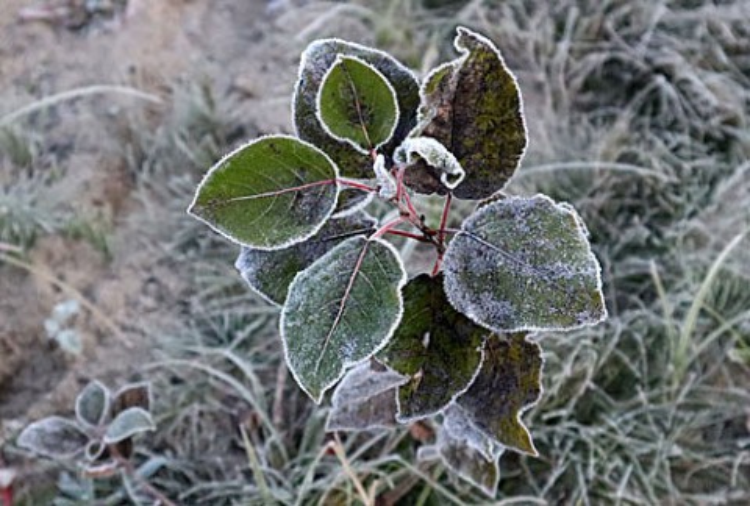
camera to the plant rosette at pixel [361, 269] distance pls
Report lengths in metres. 0.471
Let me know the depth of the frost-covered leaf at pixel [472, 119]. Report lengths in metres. 0.464
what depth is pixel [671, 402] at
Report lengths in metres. 0.721
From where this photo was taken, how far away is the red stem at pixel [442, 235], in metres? 0.499
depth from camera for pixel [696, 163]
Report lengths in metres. 0.843
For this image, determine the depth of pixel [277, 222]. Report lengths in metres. 0.466
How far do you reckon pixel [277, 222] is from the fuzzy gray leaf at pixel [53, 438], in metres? 0.234
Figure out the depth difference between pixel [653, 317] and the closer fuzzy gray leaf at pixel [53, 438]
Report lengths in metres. 0.124
